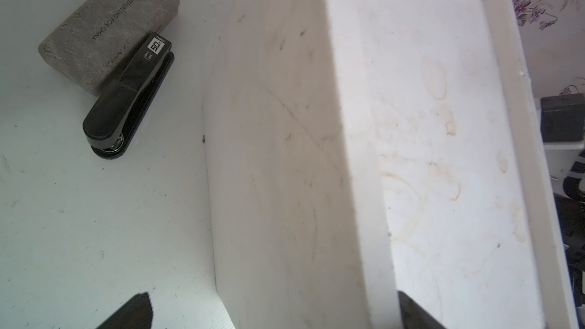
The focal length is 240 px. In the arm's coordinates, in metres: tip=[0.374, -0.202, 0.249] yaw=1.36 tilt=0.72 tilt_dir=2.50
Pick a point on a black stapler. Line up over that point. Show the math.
Black stapler: at (115, 116)
Going straight down, the gripper lands at: (208, 242)
Offset right in the picture ≈ -0.104 m
Offset up in the picture ≈ 0.126 m
Picture right, in the arm's axes = (cos(yaw), sin(yaw)) = (cos(1.36), sin(1.36)) = (0.209, 0.978)
Picture up, in the arm's axes = (-sin(yaw), cos(yaw)) = (-0.978, 0.209)
Move = offset right × picture right + offset up × picture up = -0.104 × (0.209, 0.978) + 0.126 × (-0.978, 0.209) = (-0.145, -0.075) m
Target = tip + move = (0.374, -0.202) + (-0.145, -0.075) = (0.229, -0.277) m
Distance to move = √((-0.145)² + (-0.075)²) = 0.163 m
Lined up already (within 0.02 m)? 0.163 ≥ 0.02, so no
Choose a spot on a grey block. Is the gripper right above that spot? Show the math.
Grey block: at (91, 45)
Going straight down, the gripper lands at: (208, 242)
Offset right in the picture ≈ -0.138 m
Offset up in the picture ≈ 0.207 m
Picture right, in the arm's axes = (cos(yaw), sin(yaw)) = (cos(1.36), sin(1.36)) = (0.209, 0.978)
Picture up, in the arm's axes = (-sin(yaw), cos(yaw)) = (-0.978, 0.209)
Move = offset right × picture right + offset up × picture up = -0.138 × (0.209, 0.978) + 0.207 × (-0.978, 0.209) = (-0.231, -0.092) m
Target = tip + move = (0.374, -0.202) + (-0.231, -0.092) = (0.143, -0.294) m
Distance to move = √((-0.231)² + (-0.092)²) = 0.249 m
Lined up (within 0.02 m)? 0.249 ≥ 0.02, so no
